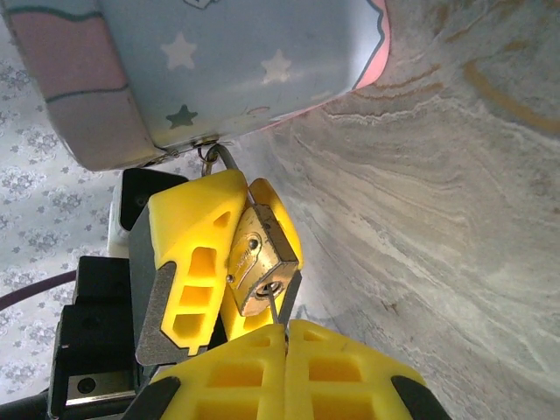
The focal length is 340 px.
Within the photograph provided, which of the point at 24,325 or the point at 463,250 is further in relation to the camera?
the point at 24,325

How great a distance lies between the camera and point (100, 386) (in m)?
0.129

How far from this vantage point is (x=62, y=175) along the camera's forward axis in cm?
63.4

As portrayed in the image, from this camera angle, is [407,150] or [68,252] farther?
[68,252]

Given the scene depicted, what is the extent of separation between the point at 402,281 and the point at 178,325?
0.079 metres

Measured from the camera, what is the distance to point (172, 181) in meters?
0.206

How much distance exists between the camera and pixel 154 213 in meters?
0.123

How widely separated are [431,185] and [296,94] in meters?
0.040

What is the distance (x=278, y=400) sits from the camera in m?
0.057

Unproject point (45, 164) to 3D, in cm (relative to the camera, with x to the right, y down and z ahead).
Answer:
(-43.4, -8.4, 62.4)

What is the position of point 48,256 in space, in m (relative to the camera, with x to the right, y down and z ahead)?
(-0.442, 0.088, 0.643)

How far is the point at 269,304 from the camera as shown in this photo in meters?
0.119

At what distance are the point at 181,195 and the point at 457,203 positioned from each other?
0.287ft

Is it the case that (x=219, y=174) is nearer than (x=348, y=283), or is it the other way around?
(x=219, y=174)

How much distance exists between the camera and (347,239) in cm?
14.6

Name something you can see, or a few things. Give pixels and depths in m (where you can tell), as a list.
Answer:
- key [274, 307]: 0.118 m
- padlock [257, 263]: 0.109 m
- shackle [219, 160]

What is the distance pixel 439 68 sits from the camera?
68 millimetres

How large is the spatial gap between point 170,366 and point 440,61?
0.126m
